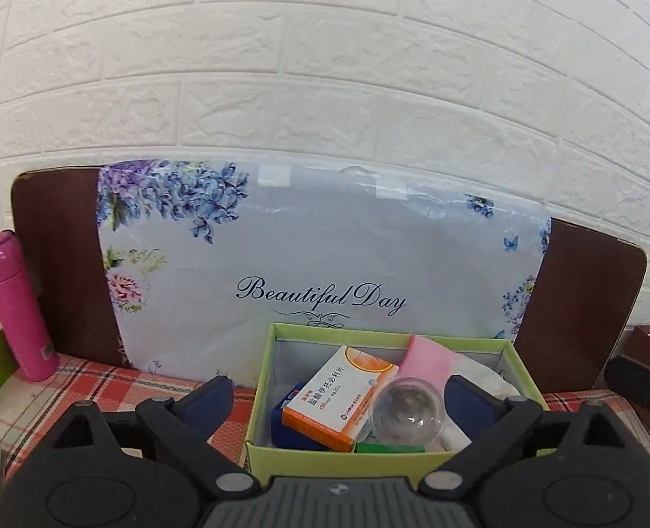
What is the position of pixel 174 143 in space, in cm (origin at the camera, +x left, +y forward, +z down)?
(15.1, 31.9, -12.4)

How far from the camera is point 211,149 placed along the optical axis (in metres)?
0.324

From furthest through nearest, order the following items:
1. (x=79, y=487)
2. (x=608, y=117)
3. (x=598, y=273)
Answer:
(x=598, y=273), (x=608, y=117), (x=79, y=487)

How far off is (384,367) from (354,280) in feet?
0.304

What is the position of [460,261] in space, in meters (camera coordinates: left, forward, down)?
(-0.138, 0.344, -0.004)

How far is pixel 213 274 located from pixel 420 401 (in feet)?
0.786

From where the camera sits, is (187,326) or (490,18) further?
(187,326)

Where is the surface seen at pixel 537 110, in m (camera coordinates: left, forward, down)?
(-0.222, 0.302, -0.169)

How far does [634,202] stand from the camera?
0.334 meters

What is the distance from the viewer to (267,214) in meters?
0.324

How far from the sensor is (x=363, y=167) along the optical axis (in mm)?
330

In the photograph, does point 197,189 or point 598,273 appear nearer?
point 197,189

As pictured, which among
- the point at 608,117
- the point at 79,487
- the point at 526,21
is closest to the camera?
the point at 79,487

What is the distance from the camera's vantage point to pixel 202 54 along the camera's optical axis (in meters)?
0.285

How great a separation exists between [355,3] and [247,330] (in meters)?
0.354

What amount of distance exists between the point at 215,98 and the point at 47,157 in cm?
22.7

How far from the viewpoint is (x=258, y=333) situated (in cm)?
37.7

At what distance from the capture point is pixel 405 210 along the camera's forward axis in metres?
0.325

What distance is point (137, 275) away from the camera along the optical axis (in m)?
0.344

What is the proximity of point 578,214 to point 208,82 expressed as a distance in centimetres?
43.4

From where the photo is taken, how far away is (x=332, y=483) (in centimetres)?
5.9

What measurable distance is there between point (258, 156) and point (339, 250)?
120mm

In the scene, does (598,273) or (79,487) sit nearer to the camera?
(79,487)
